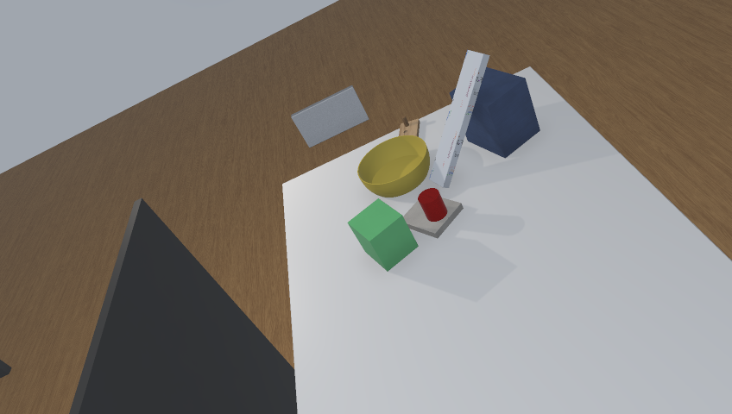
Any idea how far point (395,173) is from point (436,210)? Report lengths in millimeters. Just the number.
212
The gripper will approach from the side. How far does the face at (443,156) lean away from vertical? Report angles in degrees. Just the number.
44
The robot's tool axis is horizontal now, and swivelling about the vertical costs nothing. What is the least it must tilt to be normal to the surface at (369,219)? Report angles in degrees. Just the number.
90
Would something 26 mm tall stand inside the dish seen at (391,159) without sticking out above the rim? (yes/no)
Yes.
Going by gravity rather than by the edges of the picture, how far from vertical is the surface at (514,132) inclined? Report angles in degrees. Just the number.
0
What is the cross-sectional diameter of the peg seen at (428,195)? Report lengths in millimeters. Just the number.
39
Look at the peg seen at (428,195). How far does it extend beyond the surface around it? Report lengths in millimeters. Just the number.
45
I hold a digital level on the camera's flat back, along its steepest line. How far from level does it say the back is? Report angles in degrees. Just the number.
54
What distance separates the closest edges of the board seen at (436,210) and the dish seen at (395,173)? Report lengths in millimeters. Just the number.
36
